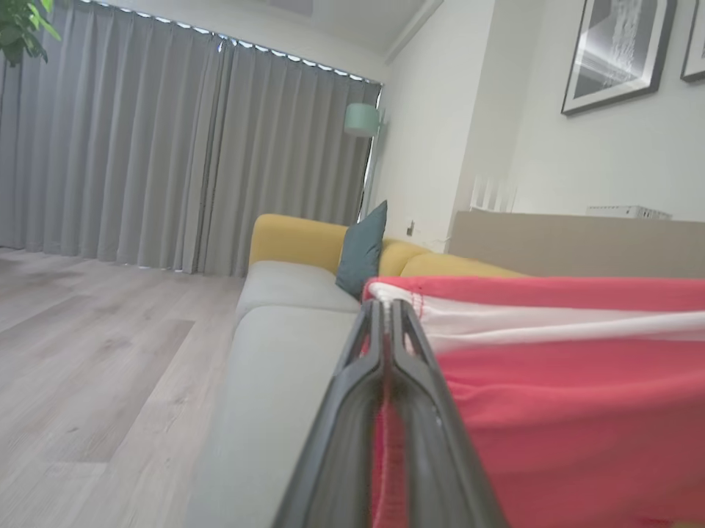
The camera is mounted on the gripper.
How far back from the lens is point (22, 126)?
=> 301.6 cm
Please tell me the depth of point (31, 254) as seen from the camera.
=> 303.4 cm
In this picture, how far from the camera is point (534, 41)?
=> 175.8 cm
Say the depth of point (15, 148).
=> 302.4 cm
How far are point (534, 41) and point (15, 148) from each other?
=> 384.1 cm
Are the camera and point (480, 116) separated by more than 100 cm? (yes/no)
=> yes
